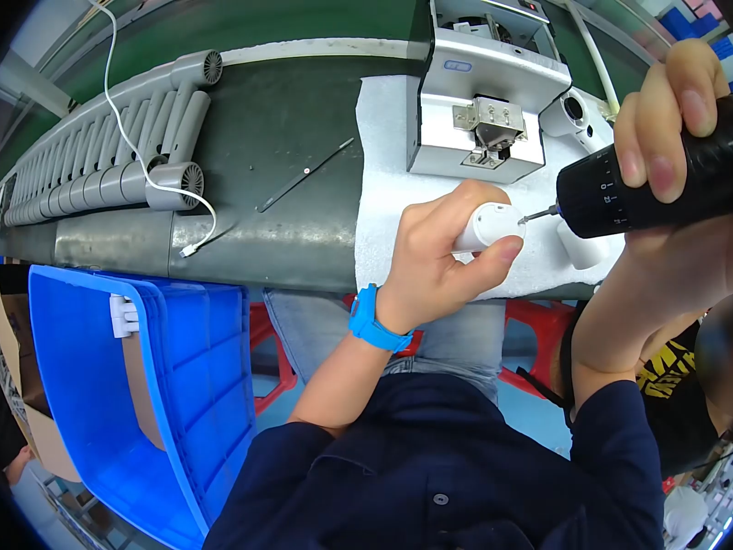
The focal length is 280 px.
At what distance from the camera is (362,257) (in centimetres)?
28.9

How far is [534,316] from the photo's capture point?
91.7 cm

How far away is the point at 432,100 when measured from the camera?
209 millimetres

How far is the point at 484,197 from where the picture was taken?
13.4cm

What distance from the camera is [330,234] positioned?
29.7 centimetres

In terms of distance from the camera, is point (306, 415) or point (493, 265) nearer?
point (493, 265)

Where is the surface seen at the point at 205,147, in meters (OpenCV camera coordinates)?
(-0.211, -0.162, 0.295)

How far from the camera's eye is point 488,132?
0.20 metres

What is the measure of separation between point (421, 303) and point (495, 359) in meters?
0.39

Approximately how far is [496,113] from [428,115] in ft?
0.20

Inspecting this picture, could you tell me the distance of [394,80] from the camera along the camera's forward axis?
282 mm

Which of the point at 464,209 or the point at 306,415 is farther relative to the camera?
the point at 306,415

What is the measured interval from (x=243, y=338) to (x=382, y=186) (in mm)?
465

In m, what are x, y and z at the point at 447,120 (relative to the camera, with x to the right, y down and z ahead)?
(0.068, -0.134, 0.211)

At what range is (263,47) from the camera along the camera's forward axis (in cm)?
28.9

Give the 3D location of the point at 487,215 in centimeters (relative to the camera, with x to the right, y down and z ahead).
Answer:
(6.2, -3.1, 13.4)

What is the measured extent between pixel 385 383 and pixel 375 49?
48.2cm

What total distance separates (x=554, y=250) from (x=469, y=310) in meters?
0.22

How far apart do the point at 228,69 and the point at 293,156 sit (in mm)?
202

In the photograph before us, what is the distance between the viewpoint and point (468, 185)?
0.444ft
